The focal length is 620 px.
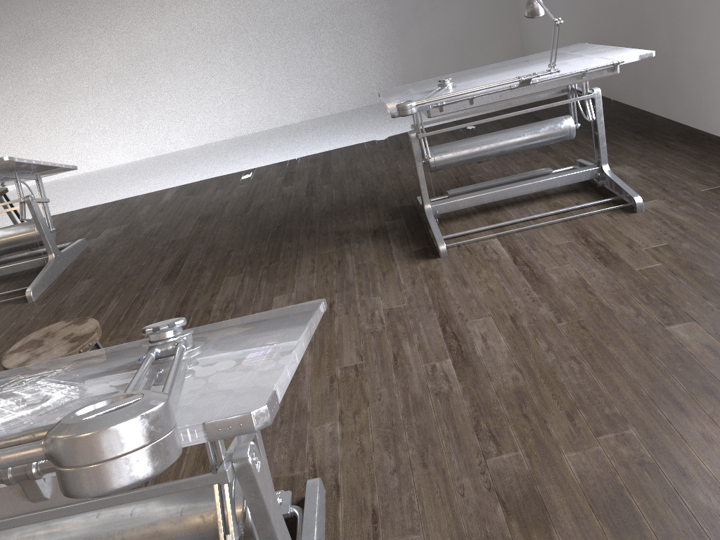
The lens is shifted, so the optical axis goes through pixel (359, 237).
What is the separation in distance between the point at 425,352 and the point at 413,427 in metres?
0.44

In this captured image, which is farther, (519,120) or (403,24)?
(403,24)

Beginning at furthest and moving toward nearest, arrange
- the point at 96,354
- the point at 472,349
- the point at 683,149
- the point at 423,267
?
the point at 683,149
the point at 423,267
the point at 472,349
the point at 96,354

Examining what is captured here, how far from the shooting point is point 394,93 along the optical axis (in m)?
3.57

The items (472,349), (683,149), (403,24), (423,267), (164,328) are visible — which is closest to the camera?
(164,328)

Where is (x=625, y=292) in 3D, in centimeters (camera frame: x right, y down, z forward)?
(107, 22, 252)

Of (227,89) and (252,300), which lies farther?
(227,89)

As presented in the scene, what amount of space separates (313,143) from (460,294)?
408 cm

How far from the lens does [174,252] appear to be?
4275mm

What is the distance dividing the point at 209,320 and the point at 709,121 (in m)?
3.36

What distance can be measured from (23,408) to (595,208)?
2968 mm

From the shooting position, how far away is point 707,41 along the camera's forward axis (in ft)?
12.6

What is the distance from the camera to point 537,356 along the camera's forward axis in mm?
2254

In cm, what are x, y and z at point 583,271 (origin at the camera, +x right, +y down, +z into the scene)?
(99, 15, 276)

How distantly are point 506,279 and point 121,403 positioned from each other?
7.88 feet

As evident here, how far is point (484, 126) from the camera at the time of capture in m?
5.58

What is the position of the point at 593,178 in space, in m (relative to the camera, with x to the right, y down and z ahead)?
(1.33, -0.34, 3.56)

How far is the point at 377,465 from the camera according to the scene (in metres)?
1.93

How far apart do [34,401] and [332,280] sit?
2177 millimetres

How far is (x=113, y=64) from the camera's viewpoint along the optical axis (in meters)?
7.65

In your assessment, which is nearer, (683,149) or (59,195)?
(683,149)

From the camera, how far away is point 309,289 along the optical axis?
127 inches

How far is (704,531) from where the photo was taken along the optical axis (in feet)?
4.84
